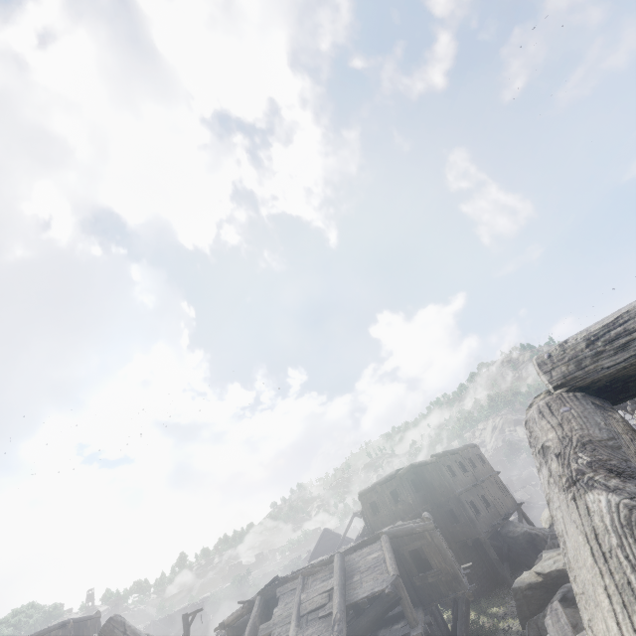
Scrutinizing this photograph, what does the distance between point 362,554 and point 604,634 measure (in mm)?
17753

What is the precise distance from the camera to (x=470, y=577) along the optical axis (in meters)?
21.7

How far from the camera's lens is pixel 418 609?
13602 millimetres

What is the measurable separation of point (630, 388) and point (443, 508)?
89.7 feet

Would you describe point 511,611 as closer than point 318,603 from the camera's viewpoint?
No

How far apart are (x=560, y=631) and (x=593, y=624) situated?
29.6 ft

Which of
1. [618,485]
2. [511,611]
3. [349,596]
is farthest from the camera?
[511,611]

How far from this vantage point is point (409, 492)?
23.9 meters

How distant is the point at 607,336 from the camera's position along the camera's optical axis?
177cm

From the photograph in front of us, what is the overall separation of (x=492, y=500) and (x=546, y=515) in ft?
27.6

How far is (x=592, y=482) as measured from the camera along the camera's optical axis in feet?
4.16

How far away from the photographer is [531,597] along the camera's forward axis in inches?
572

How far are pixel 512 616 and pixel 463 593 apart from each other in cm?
639

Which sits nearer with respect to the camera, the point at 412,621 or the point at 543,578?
the point at 412,621

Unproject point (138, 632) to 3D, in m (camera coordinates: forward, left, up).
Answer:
(6.22, 3.51, -6.15)

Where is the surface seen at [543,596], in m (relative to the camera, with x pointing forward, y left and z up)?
(14.37, -10.17, -12.59)

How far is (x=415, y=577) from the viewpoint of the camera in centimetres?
1453

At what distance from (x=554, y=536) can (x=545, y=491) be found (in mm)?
25183

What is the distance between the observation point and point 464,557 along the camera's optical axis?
22.6 m

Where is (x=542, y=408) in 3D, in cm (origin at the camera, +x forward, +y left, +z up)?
(183, -129, -52)

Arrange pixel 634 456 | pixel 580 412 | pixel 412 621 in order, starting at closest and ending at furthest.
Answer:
pixel 634 456
pixel 580 412
pixel 412 621

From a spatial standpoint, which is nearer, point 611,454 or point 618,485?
point 618,485

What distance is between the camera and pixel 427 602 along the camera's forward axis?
1409 cm
